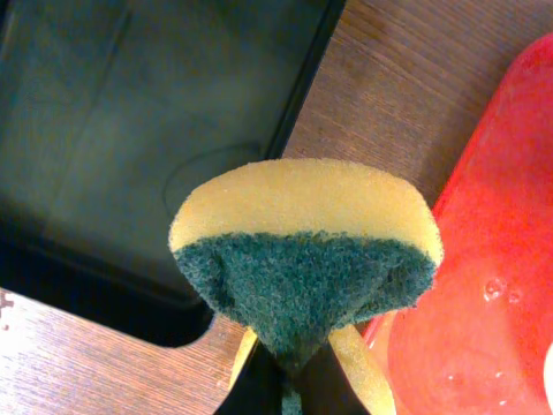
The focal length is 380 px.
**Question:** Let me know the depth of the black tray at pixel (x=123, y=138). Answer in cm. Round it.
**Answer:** 24 centimeters

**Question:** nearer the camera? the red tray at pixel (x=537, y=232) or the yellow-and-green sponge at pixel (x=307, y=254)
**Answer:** the yellow-and-green sponge

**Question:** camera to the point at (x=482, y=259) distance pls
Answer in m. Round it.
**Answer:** 0.25 meters

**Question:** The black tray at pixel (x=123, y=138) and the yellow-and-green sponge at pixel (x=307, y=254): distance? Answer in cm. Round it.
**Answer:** 21 centimeters

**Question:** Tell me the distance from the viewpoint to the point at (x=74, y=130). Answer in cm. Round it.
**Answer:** 24 centimeters

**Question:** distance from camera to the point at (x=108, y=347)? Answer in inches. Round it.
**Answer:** 10 inches

